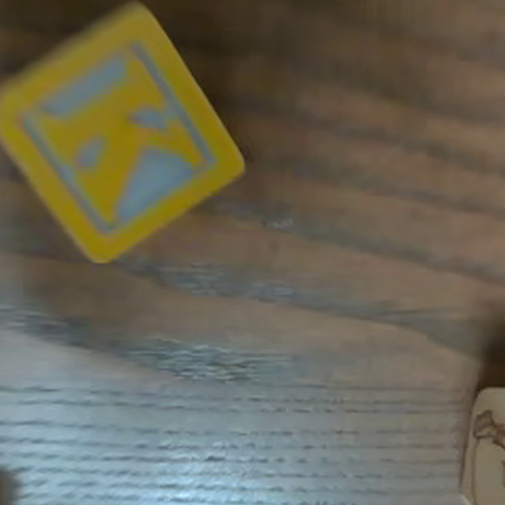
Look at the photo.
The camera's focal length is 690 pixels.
1. Edge to edge, how wide is the yellow-topped cube, in centimetres? Tell me briefly.
The physical width of the yellow-topped cube comes out to 3.0 centimeters.
2. Estimate depth: the yellow-topped cube. (in centimetres) Tell me briefly.
Relative to the camera, the yellow-topped cube sits at a depth of 10.6 centimeters.
